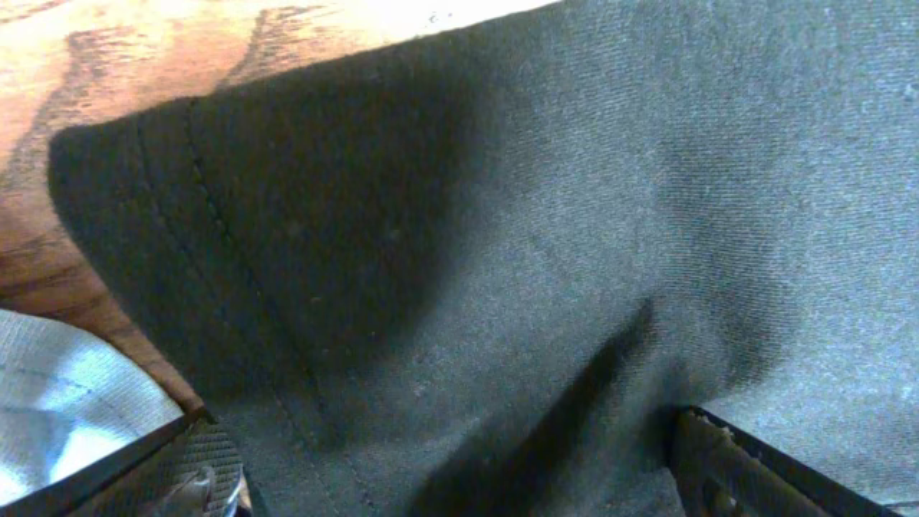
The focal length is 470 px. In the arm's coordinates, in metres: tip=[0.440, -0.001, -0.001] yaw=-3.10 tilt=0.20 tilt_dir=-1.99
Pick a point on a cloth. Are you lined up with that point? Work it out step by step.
Cloth: at (540, 224)
Spot straight below the gripper: (456, 425)
Gap right in the image ≈ 0.015 m
Gap up in the image ≈ 0.042 m
Image right, in the arm's axes = (cos(yaw), sin(yaw)) = (cos(-3.10), sin(-3.10)) = (-0.999, -0.042)
Image up, in the arm's axes = (-sin(yaw), cos(yaw)) = (0.042, -0.999)
Move = gap right * image right + gap up * image up = 0.015 * (-0.999, -0.042) + 0.042 * (0.042, -0.999) = (-0.013, -0.043) m
Target = tip + move = (0.440, -0.001) + (-0.013, -0.043) = (0.427, -0.044) m
Length of the move = sqrt((-0.013)^2 + (-0.043)^2) = 0.045 m
Lined up (within 0.02 m)? 0.045 >= 0.02, so no
